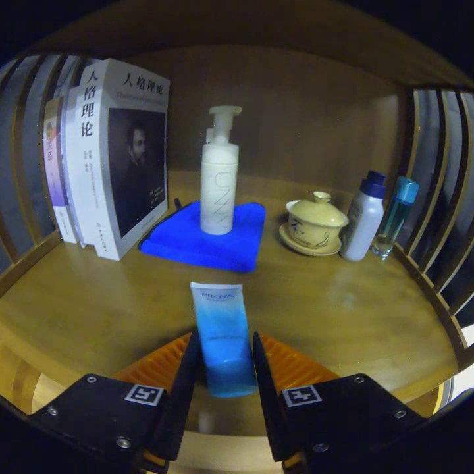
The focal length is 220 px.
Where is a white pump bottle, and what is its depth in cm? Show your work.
Pixel: (219, 178)
Opposite edges: (200, 169), (238, 171)
Span in pixels = sqrt((238 - 200)**2 + (171 - 169)**2) = 38 px
Physical span ~ 4.2 cm
Depth = focal length * physical span / span in pixels = 220 * 4.2 / 38 = 24.3 cm
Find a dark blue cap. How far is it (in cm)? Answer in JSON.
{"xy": [373, 185], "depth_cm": 20.0}
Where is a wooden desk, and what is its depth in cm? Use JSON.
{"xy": [359, 316], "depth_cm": 17.5}
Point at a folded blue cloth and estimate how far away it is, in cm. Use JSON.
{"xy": [208, 243], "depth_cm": 23.9}
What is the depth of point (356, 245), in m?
0.240
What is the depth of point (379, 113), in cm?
21.2
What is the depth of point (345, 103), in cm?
21.9
